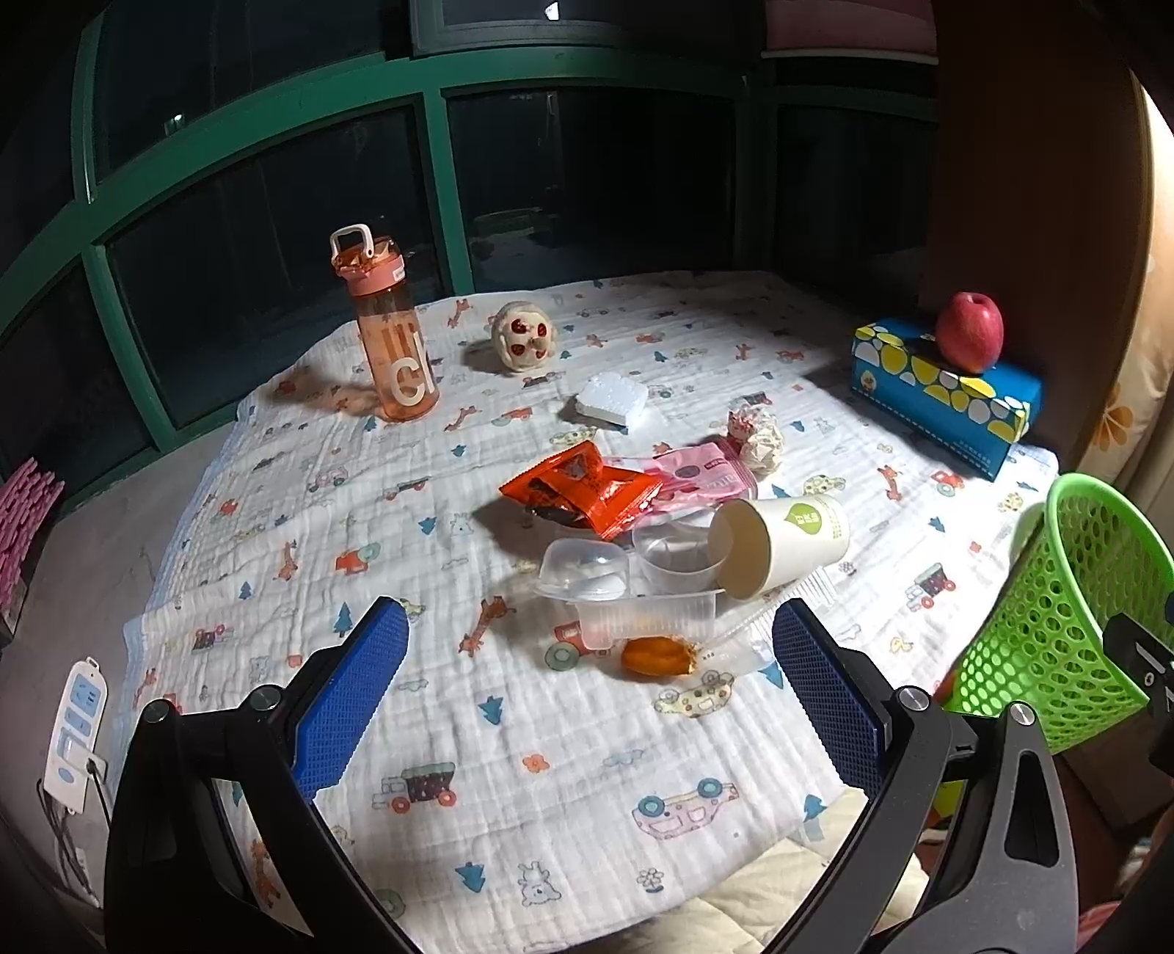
Prompt: If this photo were flipped horizontally, which side would the paper cup be on, right or left?
Options: right | left
Response: left

Prompt: Suppose the camera were aimed squarely at the white sponge. Which way, left or right, should it pan to center the orange bottle at pixel 373,266?
Options: left | right
Response: left

Prompt: Rebuilding this photo as paper cutout layers, should the paper cup be placed in front of the orange bottle at pixel 373,266?
Options: yes | no
Response: yes

Prompt: If someone accidentally deleted half the image and the paper cup vanished, which half went, right or left?
Options: right | left
Response: right

Prompt: If I want a cropped picture showing the white sponge without the orange bottle at pixel 373,266, should I cut from the left or right side?
Options: left | right
Response: left

Prompt: Would the paper cup lead if the orange bottle at pixel 373,266 and the paper cup got reeled in toward the camera together?
Options: no | yes
Response: yes

